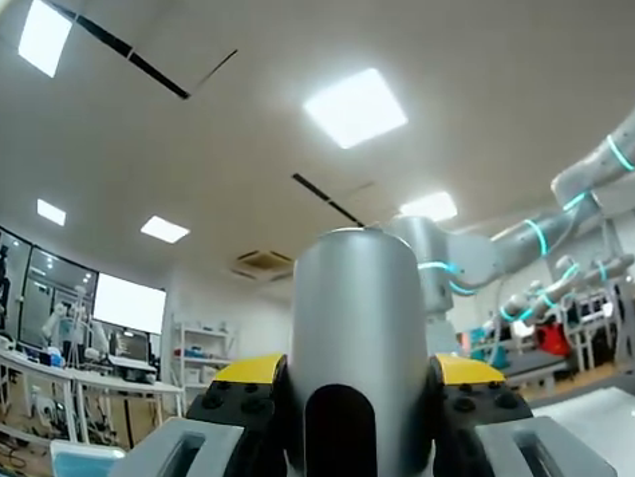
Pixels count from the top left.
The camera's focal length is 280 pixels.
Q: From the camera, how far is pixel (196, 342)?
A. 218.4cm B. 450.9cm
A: B
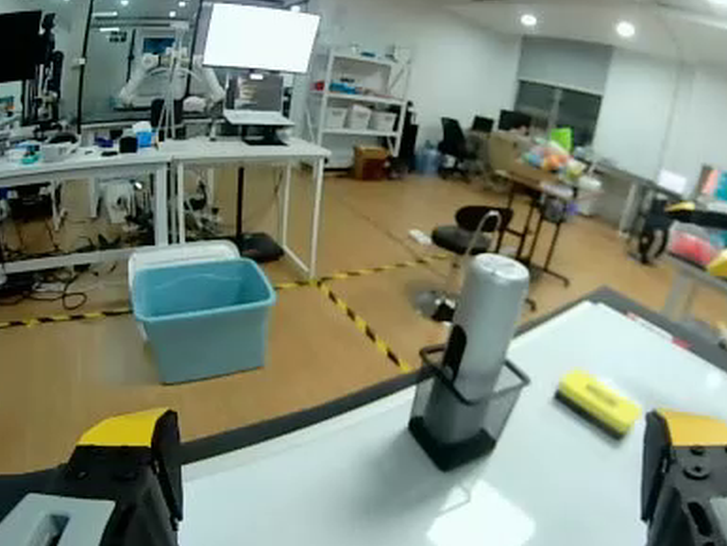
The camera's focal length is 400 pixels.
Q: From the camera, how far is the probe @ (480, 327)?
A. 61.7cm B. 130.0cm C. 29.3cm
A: C
